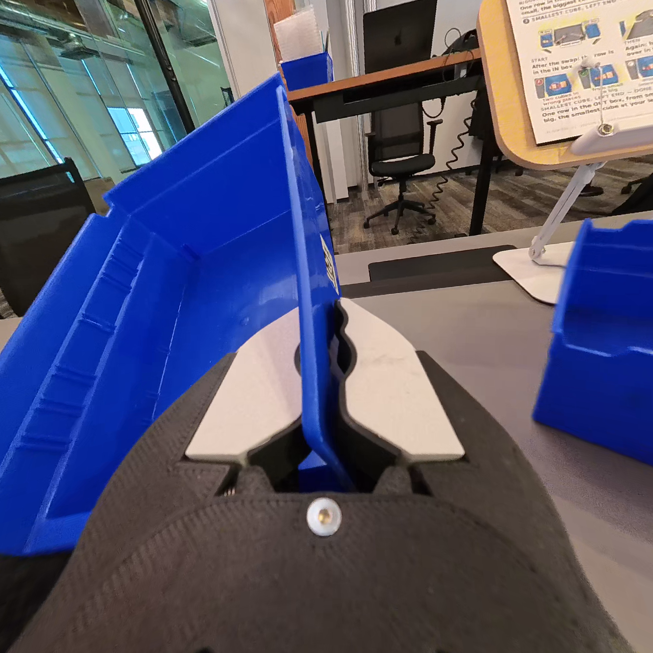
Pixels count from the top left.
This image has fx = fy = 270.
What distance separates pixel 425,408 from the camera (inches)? 2.9 inches
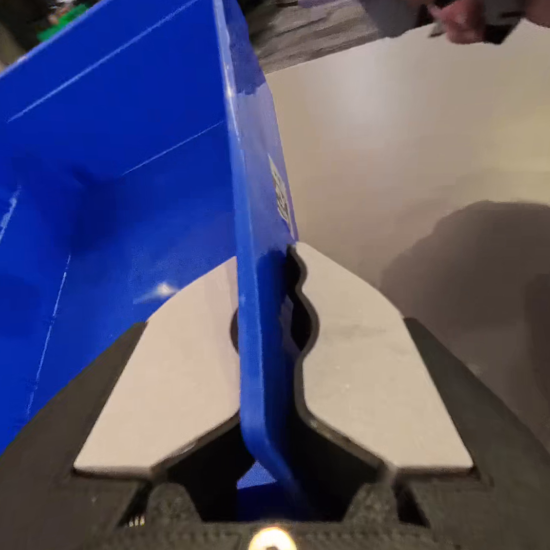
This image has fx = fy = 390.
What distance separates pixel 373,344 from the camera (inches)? 3.4 inches
